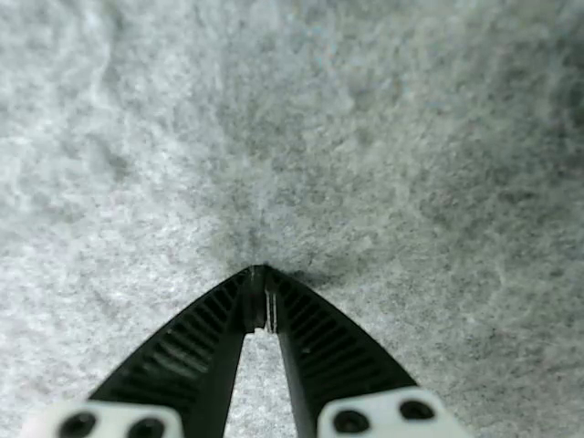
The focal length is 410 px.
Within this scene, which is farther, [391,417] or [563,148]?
[563,148]

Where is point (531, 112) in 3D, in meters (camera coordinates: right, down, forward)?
(0.067, -0.027, 0.111)

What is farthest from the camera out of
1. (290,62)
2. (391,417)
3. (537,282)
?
(537,282)

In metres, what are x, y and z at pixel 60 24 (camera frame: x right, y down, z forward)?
(-0.052, -0.045, 0.099)

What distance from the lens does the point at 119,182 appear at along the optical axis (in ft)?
0.398

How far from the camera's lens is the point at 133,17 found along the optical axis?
9.8 centimetres

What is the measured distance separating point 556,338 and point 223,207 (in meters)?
0.131

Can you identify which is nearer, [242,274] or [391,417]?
[391,417]

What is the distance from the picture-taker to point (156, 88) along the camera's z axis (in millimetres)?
107

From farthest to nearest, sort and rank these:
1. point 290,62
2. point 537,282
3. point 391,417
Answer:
point 537,282, point 290,62, point 391,417

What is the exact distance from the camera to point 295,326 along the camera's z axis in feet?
0.336

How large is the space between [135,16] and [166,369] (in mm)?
80

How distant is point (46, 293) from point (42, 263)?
14 millimetres

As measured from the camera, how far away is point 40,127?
0.112 m

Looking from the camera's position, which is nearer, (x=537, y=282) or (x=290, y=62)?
(x=290, y=62)

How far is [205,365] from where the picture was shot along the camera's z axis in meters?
0.089

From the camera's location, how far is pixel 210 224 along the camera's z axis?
13.0 centimetres

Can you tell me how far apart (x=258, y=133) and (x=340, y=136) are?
23mm

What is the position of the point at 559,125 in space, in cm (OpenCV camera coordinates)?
(7.5, -2.4, 11.2)

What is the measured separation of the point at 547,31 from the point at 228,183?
90 millimetres

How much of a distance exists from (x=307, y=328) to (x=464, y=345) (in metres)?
0.086

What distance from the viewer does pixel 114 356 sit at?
0.163 meters

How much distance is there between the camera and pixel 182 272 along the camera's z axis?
0.461 feet
